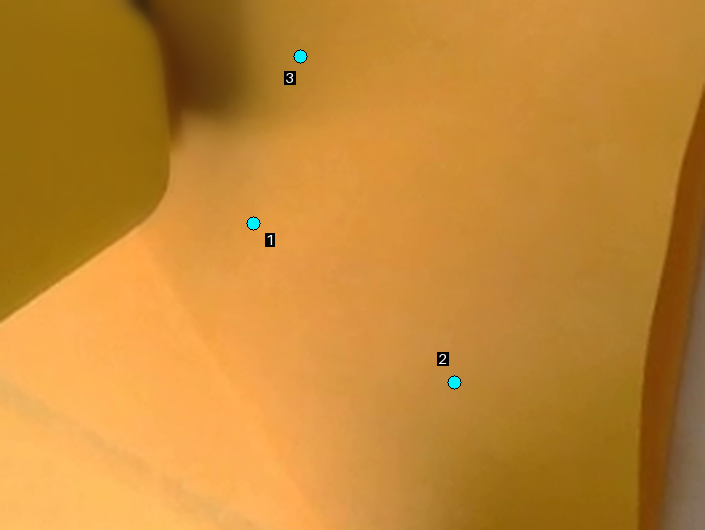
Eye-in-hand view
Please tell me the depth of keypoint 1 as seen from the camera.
Around 9 centimetres
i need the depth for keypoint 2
Around 8 centimetres
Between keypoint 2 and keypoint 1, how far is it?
Around 2 centimetres
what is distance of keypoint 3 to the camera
Around 8 centimetres
